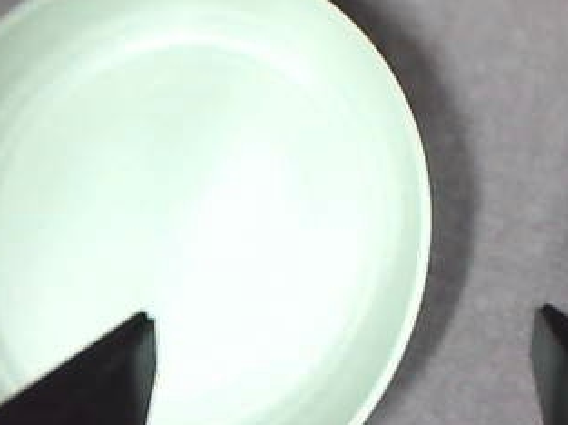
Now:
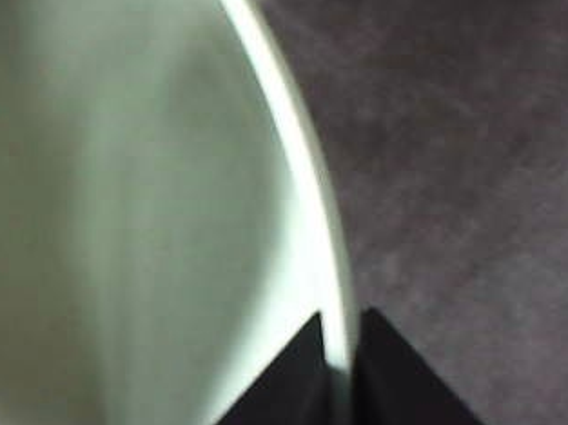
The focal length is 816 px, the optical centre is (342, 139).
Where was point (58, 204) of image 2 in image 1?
out of view
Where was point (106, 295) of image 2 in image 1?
out of view
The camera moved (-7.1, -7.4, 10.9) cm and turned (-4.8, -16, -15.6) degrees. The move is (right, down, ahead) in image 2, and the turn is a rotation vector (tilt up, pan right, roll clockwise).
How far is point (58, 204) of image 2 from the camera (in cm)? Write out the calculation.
In image 1: out of view, so can't triangulate
Depth by eye ≈ 15.7 cm
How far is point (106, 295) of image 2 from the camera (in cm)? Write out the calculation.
In image 1: out of view, so can't triangulate
Depth by eye ≈ 15.1 cm
